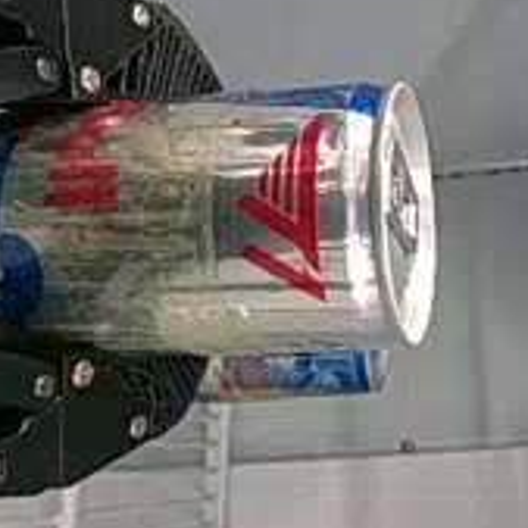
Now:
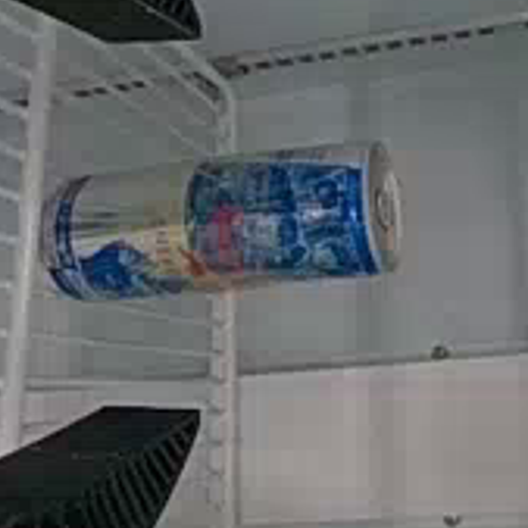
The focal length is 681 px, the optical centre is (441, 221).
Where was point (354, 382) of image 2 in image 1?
[332, 473]
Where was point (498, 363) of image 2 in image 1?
[457, 459]
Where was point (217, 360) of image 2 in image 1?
[211, 450]
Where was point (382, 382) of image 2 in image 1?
[357, 473]
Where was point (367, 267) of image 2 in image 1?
[363, 388]
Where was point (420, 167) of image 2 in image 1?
hidden
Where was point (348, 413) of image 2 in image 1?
[326, 501]
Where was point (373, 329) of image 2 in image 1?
[349, 424]
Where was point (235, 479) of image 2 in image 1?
out of view
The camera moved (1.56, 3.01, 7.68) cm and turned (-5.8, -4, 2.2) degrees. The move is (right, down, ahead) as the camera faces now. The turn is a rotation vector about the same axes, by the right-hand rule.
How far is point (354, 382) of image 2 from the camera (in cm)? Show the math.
Same point in image 1: (332, 473)
Lens distortion: small
Corrected for the turn = (332, 473) rotated by (5.8, 4, -2.2) degrees = (391, 398)
Disparity in x = 391 − 354 = 37 px
Pixels from centre = 391 − 441 = -50 px
Depth = (focal length × move right − pixels from centre × move ahead) ÷ disparity = (681 × 1.56 − (-50) × 7.68) ÷ 37 = (1062.36 − (-384)) ÷ 37 = 1446.36 ÷ 37 = 39.1 cm
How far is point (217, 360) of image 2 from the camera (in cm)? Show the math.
Same point in image 1: (211, 450)
Lens distortion: small
Corrected for the turn = (211, 450) rotated by (5.8, 4, -2.2) degrees = (276, 379)
Disparity in x = 276 − 217 = 59 px
Pixels from centre = 276 − 441 = -165 px
Depth = (focal length × move right − pixels from centre × move ahead) ÷ disparity = (681 × 1.56 − (-165) × 7.68) ÷ 59 = (1062.36 − (-1267.2)) ÷ 59 = 2329.56 ÷ 59 = 39.5 cm
